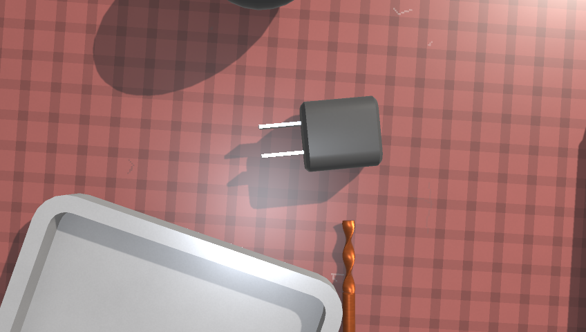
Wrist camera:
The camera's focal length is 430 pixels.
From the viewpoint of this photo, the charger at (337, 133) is 17.8 cm away.
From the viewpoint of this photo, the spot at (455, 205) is 20.3 cm away.
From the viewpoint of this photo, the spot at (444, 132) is 20.3 cm away.
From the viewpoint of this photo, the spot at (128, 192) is 20.0 cm away.
